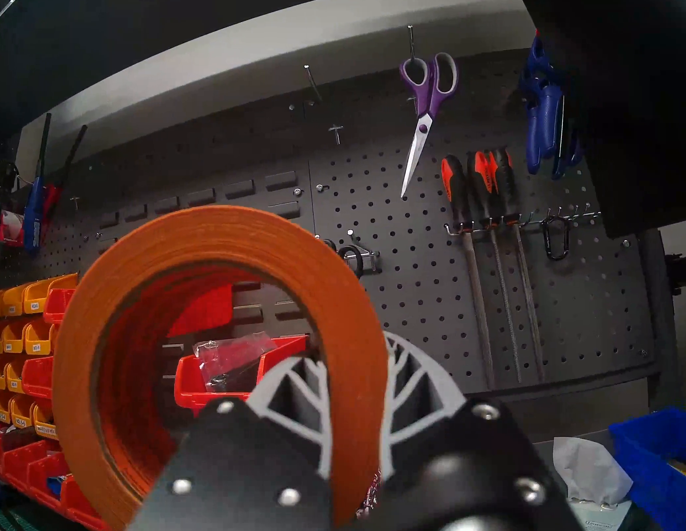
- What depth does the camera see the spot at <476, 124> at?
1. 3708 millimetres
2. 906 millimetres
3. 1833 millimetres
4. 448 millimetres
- 4. 448 millimetres
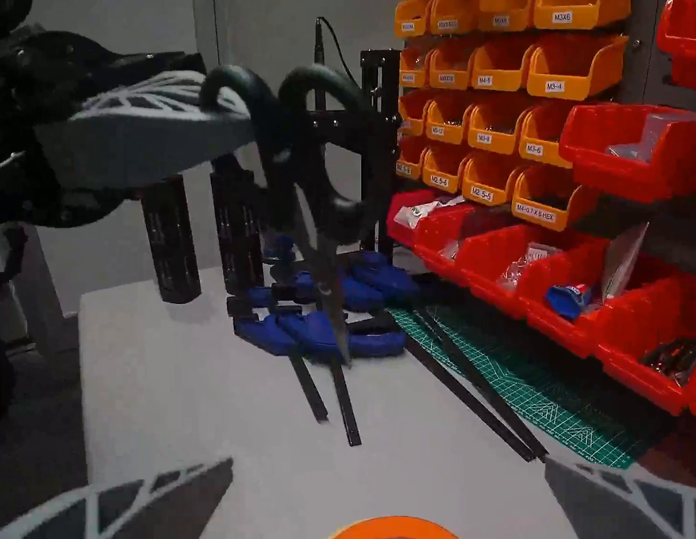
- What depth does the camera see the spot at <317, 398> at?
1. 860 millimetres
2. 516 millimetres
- 2. 516 millimetres
